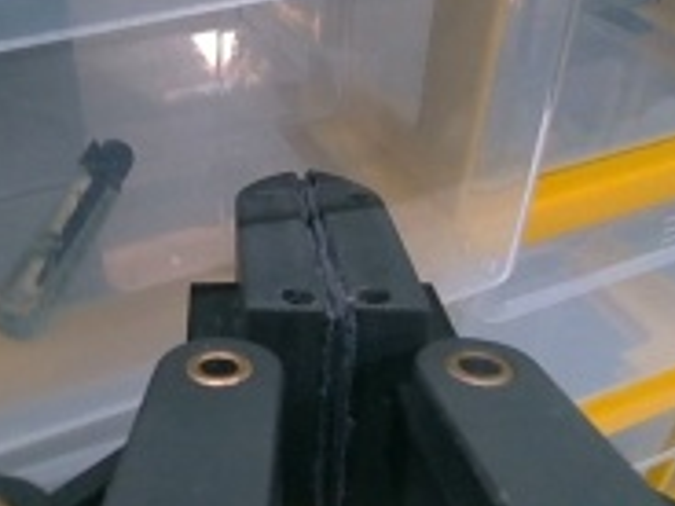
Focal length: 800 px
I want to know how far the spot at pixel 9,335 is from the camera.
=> From where the picture was taken, the spot at pixel 9,335 is about 0.114 m away.
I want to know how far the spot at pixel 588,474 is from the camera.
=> From where the picture was taken, the spot at pixel 588,474 is about 0.066 m away.
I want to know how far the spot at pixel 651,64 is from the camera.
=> From where the picture was taken, the spot at pixel 651,64 is about 0.176 m away.
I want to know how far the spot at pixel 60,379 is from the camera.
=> From where the picture was taken, the spot at pixel 60,379 is about 0.120 m away.
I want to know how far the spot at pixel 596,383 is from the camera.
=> From where the picture was taken, the spot at pixel 596,383 is about 0.255 m away.
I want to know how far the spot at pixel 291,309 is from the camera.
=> From where the picture was taken, the spot at pixel 291,309 is about 0.085 m away.
